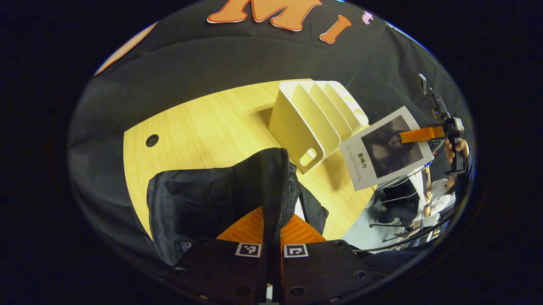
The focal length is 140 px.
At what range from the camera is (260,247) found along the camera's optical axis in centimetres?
6.5

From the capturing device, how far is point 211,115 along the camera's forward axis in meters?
0.47

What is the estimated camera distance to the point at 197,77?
0.38m

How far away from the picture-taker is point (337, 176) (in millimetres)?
455

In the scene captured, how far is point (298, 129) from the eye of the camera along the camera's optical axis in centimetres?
35.0

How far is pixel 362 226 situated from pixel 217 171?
1775mm

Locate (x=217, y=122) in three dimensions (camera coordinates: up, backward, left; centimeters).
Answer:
(13.8, -46.1, 19.2)

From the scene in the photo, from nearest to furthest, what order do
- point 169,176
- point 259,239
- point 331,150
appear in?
point 259,239, point 169,176, point 331,150

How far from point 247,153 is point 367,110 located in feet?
3.72

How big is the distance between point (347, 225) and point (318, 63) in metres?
0.93

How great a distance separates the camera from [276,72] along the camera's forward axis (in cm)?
58.1

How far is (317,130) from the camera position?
1.287ft

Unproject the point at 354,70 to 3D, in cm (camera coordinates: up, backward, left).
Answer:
(76.6, -71.3, -66.5)

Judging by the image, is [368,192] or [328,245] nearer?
[328,245]

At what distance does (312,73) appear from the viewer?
2.268 feet

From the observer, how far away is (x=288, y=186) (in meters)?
0.12

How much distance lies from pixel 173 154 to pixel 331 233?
590mm

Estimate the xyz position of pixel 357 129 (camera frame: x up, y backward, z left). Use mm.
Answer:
(116, -460, -356)

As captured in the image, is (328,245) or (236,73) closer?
(328,245)

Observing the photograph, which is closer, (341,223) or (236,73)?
(341,223)

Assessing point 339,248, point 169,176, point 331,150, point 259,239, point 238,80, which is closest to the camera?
point 339,248

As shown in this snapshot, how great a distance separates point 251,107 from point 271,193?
0.51m

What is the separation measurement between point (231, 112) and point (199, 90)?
0.19 metres
